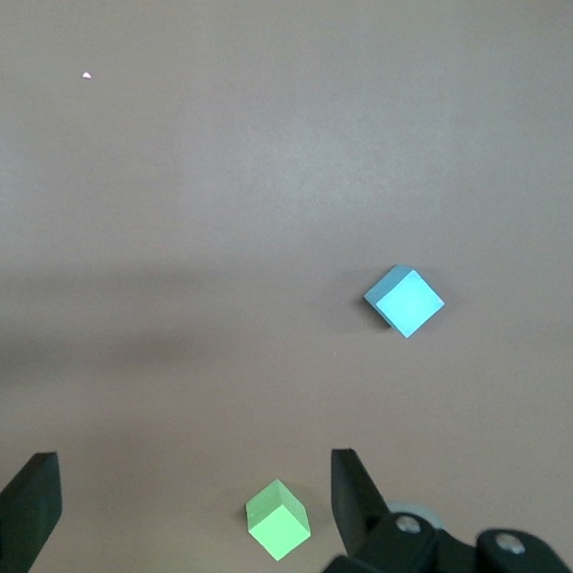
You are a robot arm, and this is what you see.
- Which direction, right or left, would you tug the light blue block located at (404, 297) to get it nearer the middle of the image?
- left
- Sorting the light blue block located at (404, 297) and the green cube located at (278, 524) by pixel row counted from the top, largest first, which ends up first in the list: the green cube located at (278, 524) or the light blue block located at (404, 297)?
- the green cube
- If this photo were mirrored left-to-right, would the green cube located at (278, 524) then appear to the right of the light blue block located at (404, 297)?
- yes
